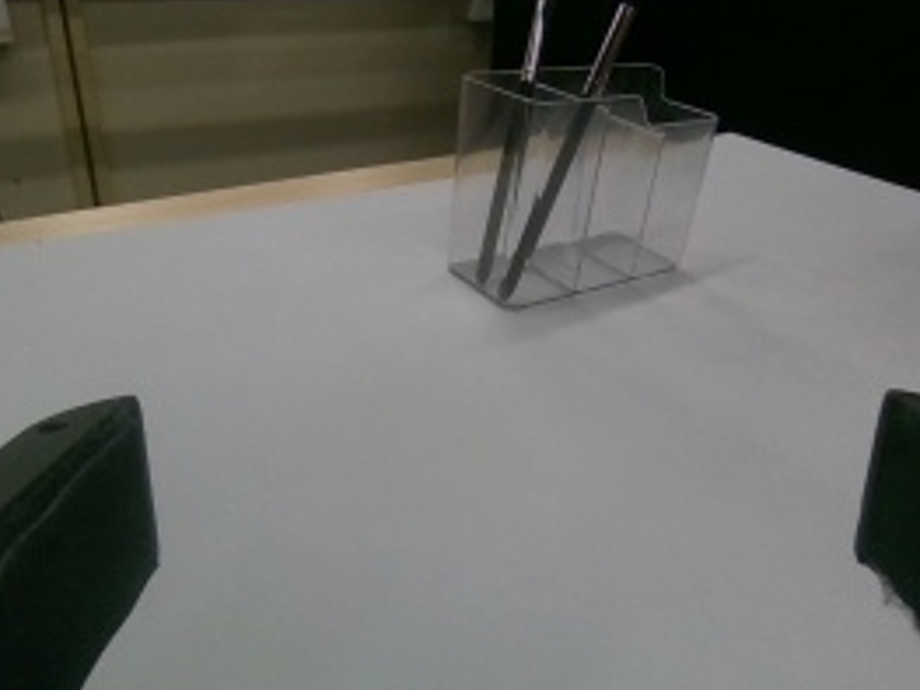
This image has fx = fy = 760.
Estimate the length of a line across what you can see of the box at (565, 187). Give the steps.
Real size ≈ 13.2 cm
Opposite edges: (456, 187), (701, 187)
Apparent size = 701 - 456 = 245 px
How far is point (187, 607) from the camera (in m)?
0.21
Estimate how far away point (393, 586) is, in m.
0.22
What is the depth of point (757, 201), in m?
0.54
